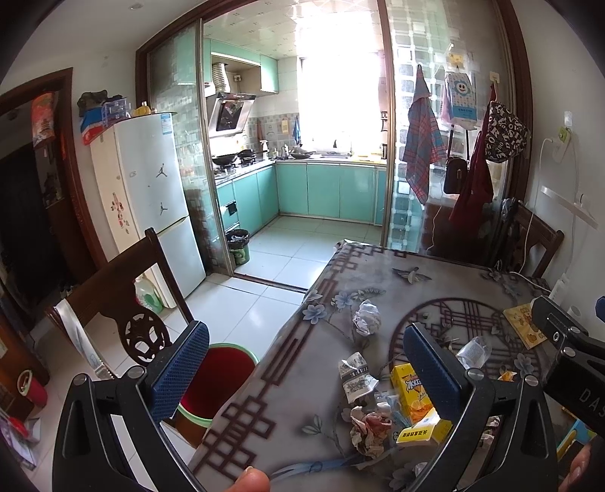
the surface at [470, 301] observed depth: 54.2 cm
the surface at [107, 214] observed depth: 134.4 cm
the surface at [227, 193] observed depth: 214.8 cm
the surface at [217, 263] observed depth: 207.6 cm
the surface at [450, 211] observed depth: 105.3 cm
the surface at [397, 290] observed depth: 61.6 cm
